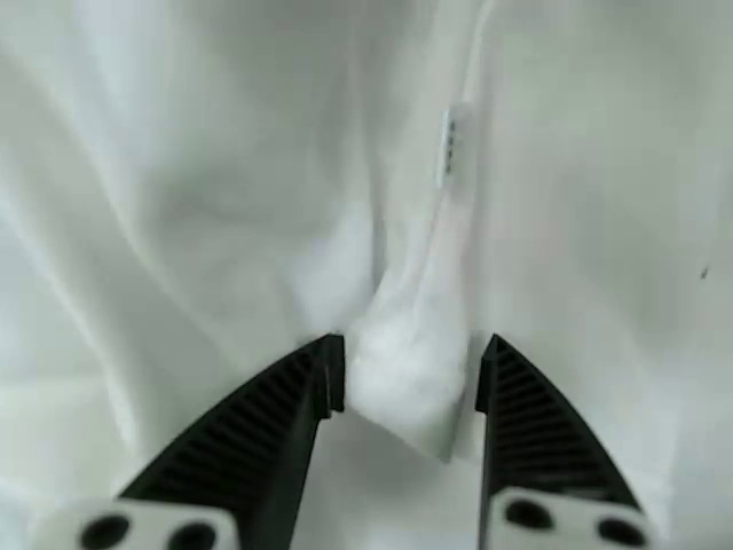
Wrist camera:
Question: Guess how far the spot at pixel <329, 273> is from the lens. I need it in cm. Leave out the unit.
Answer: 14.7

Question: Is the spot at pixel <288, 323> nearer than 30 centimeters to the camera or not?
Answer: yes

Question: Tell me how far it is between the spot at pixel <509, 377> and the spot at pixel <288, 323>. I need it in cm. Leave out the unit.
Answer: 6.4

